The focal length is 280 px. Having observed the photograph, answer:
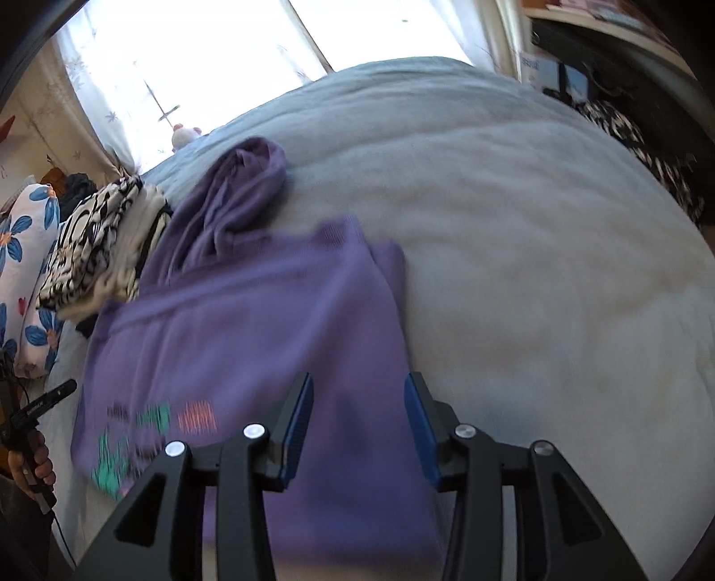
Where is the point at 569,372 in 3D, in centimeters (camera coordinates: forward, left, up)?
(14.0, -14.3, -4.4)

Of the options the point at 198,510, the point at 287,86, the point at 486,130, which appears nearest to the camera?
the point at 198,510

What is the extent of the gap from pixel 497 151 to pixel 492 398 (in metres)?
0.30

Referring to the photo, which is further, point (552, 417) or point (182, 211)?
point (182, 211)

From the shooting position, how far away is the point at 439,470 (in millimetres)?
62

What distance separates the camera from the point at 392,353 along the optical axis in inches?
6.35

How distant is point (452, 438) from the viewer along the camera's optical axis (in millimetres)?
71

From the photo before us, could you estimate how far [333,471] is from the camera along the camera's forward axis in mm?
127

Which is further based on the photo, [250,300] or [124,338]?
[124,338]

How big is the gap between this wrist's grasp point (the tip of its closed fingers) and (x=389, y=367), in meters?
0.03

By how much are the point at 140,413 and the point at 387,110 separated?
57.9 cm

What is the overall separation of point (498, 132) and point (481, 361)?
348 millimetres

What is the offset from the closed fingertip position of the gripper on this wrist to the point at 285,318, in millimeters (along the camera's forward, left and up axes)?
(67, 54, 29)

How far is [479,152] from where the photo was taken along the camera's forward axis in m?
0.28

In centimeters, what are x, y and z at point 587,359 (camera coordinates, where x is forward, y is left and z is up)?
(13.8, -16.1, -3.6)

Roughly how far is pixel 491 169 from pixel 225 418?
0.35 metres

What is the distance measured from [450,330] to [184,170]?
794 mm

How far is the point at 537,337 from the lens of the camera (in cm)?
16.1

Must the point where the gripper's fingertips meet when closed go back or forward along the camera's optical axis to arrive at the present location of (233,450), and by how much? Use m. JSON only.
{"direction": "back", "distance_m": 0.065}

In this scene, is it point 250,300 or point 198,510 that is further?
point 250,300

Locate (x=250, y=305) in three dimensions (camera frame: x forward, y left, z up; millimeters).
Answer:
(212, 88, 2)

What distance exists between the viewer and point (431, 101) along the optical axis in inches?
15.48

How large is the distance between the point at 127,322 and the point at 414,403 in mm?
361

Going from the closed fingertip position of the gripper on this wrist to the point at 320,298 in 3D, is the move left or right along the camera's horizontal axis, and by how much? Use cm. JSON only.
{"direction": "left", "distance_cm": 2.8}

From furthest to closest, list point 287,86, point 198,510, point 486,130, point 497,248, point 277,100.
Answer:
point 287,86 > point 277,100 > point 486,130 > point 497,248 > point 198,510

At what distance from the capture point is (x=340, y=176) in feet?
1.07

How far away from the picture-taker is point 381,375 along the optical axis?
15.3 cm
